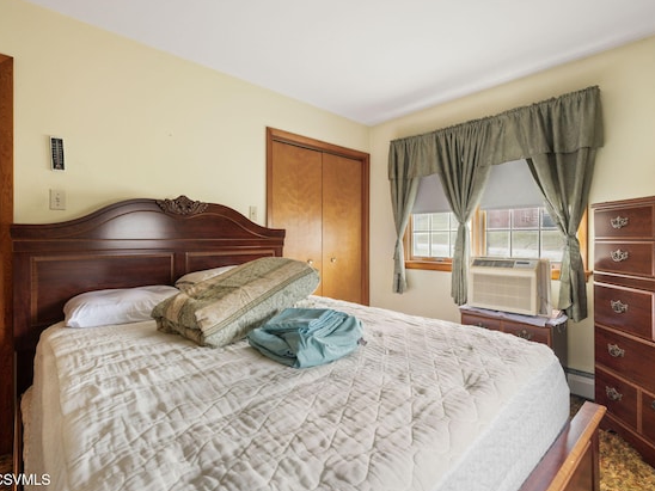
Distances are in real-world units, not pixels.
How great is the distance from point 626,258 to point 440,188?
1667mm

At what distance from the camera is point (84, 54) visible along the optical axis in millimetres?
2029

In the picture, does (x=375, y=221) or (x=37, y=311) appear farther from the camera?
(x=375, y=221)

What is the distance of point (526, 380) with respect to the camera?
108 centimetres

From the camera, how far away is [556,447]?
3.67ft

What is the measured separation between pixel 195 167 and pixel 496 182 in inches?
96.6

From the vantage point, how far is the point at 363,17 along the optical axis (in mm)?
2012

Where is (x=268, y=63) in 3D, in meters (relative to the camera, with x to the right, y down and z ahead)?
(-0.45, -1.36, 2.53)

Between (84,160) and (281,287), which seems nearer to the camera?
(281,287)

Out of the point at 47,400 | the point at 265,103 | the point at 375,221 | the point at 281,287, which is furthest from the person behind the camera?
the point at 375,221

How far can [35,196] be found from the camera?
6.18 feet

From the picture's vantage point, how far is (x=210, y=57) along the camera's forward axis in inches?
96.8

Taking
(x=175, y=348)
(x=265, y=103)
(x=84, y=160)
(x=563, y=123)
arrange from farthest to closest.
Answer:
(x=265, y=103)
(x=563, y=123)
(x=84, y=160)
(x=175, y=348)

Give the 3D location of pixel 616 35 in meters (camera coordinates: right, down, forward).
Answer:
(1.84, -1.34, 2.16)

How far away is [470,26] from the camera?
6.86 ft

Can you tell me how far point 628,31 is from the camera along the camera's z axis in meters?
2.12

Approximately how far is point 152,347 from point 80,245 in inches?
39.6

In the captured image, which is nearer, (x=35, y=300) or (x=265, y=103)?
(x=35, y=300)

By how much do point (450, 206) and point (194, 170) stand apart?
223cm

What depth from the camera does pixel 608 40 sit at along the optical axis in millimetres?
2210

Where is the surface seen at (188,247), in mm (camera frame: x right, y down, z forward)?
(-973, 17, 2343)

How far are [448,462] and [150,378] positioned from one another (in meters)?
0.86

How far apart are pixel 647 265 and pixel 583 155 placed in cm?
98
